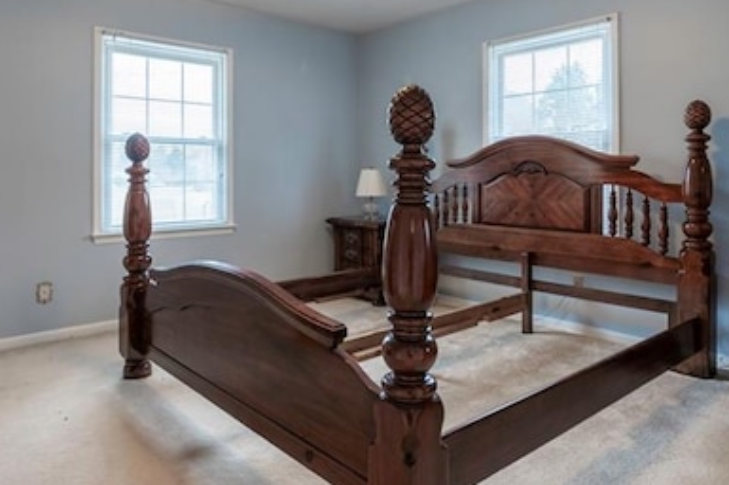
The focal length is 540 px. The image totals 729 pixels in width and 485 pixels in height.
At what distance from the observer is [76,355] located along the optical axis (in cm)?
338

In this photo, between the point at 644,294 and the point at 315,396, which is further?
the point at 644,294

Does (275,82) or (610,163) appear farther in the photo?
(275,82)

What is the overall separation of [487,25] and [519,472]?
328cm

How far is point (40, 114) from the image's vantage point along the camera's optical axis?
3.51 metres

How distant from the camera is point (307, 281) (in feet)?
11.6

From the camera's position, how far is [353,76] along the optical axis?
527cm

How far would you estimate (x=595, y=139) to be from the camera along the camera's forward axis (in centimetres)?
367

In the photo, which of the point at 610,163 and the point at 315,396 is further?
the point at 610,163

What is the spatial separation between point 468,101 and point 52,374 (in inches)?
135

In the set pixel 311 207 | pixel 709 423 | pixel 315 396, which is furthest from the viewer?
pixel 311 207

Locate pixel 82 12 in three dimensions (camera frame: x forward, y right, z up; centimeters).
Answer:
(358, -194, 158)

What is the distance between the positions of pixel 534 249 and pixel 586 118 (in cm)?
97

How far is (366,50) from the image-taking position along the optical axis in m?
5.20

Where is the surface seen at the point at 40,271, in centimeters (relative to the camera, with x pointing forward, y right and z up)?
(363, -214, -18)

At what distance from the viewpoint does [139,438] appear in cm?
234

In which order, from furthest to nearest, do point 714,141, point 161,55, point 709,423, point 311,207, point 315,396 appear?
point 311,207
point 161,55
point 714,141
point 709,423
point 315,396

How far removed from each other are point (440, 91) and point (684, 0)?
6.25 ft

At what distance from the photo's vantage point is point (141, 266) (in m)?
2.93

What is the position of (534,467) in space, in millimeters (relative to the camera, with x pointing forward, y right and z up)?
(2157, 642, -832)

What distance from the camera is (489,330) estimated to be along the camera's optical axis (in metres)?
3.92

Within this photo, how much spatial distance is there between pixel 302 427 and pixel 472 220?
2.63 metres

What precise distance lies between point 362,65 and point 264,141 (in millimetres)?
1367
